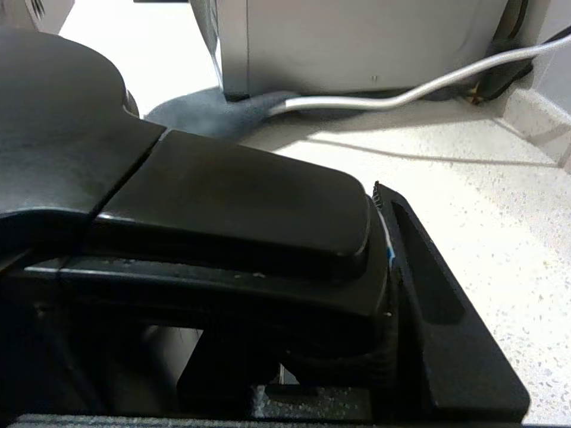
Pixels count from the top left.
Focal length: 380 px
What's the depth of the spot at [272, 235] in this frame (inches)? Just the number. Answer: 2.7
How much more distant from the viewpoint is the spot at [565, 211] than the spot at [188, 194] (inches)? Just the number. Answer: 11.7
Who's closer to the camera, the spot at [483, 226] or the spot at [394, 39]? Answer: spot at [483, 226]
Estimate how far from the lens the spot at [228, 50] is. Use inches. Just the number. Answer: 15.8
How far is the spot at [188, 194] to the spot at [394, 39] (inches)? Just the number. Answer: 17.2
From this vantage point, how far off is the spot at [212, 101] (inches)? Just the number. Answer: 16.0
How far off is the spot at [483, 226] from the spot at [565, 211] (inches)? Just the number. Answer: 3.9
